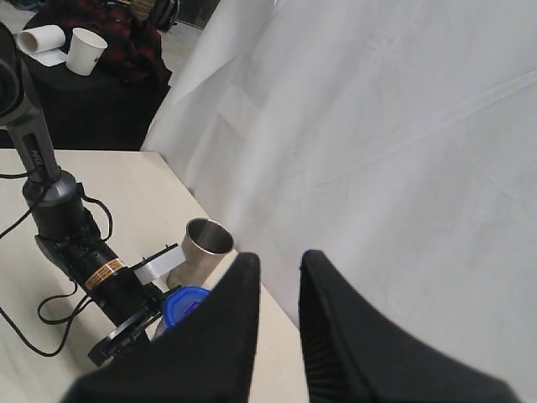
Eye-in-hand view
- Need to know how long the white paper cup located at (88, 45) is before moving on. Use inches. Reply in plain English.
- End to end, the white paper cup located at (88, 45) spans about 3.9 inches.
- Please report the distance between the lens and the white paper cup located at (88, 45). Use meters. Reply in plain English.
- In this image, the depth of the white paper cup located at (88, 45) is roughly 0.931 meters.
